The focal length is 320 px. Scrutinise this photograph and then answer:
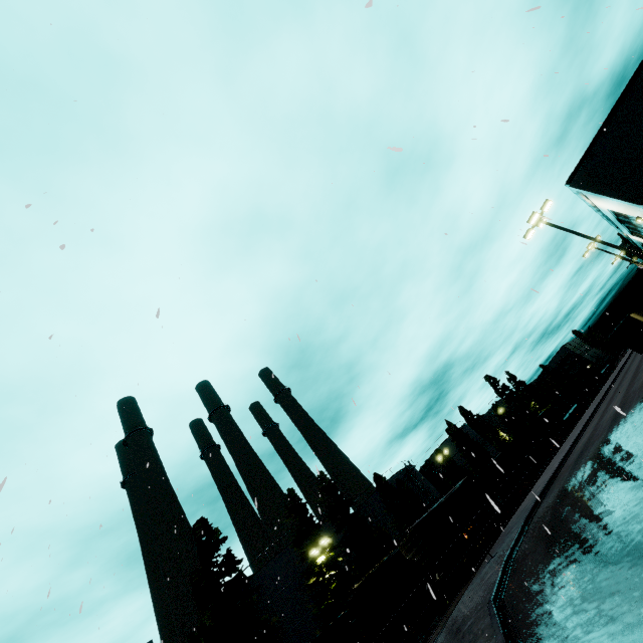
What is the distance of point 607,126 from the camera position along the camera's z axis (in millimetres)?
13445

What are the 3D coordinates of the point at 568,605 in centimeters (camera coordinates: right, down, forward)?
(656, 755, 855)

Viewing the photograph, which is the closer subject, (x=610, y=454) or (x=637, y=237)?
(x=610, y=454)

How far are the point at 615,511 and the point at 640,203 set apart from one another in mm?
11599

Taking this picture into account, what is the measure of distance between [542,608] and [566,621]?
237 cm

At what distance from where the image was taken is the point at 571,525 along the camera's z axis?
13.7m

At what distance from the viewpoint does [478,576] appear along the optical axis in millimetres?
21766

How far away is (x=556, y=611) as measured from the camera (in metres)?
8.88

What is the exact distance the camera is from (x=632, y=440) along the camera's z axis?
51.6 ft

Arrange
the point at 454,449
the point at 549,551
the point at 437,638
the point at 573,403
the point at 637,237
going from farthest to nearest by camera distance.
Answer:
the point at 454,449 > the point at 573,403 > the point at 637,237 > the point at 437,638 > the point at 549,551

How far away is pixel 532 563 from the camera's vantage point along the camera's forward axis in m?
14.4

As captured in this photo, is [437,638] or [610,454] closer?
[610,454]

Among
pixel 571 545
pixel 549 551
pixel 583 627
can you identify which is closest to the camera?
pixel 583 627

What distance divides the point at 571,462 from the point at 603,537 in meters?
21.1

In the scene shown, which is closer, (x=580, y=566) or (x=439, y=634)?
(x=580, y=566)

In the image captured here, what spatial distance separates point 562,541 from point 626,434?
8.62 metres

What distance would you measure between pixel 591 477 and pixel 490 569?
854cm

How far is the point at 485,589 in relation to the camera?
1698 cm

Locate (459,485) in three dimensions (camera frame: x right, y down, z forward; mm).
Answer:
(14019, 16669, 32625)

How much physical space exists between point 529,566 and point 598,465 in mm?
7457

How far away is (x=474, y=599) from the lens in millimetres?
17453

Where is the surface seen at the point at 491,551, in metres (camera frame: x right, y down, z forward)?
(13.31, 17.94, 25.12)

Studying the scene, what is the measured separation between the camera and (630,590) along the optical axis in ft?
22.0
